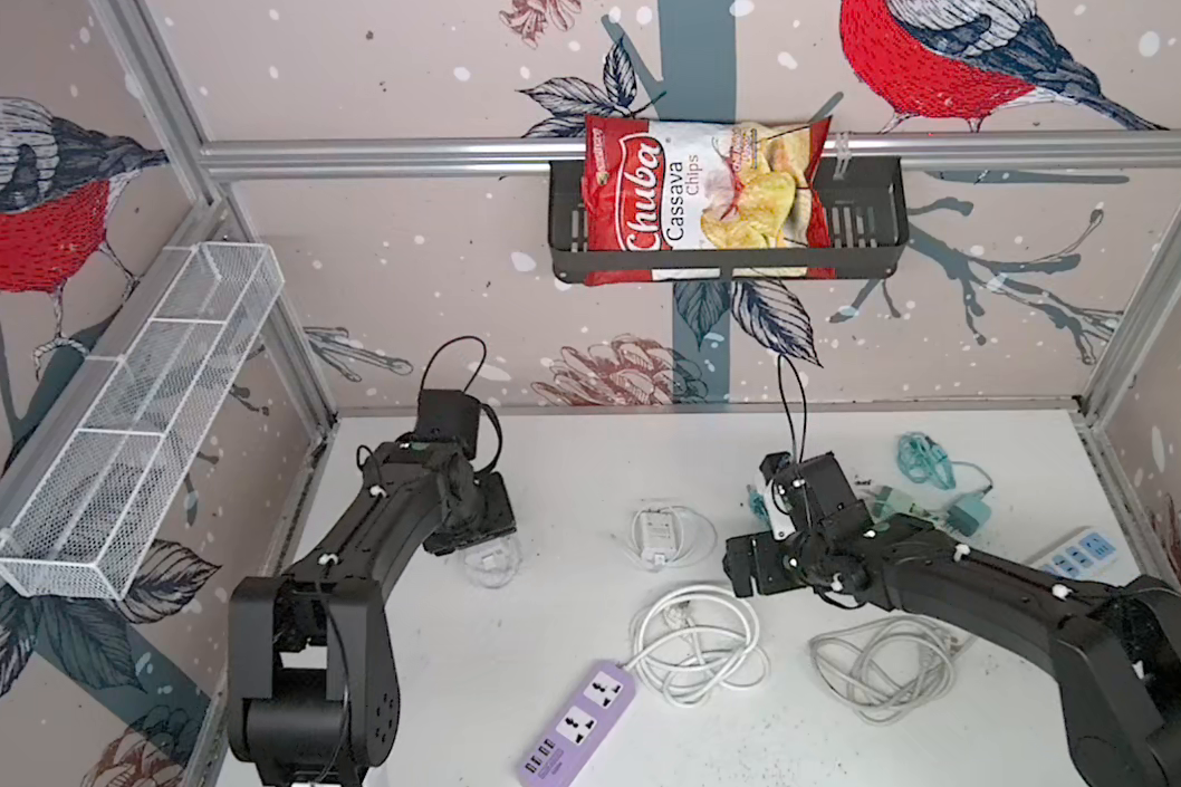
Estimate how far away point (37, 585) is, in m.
0.668
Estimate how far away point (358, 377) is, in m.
1.244
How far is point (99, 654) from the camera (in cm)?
81.0
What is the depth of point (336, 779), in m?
0.529
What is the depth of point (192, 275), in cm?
91.8
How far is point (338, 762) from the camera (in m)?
0.522
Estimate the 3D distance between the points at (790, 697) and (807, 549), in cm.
21.9
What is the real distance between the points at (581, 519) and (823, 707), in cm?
39.9
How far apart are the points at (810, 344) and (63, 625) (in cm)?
97.0
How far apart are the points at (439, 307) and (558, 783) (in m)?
0.674
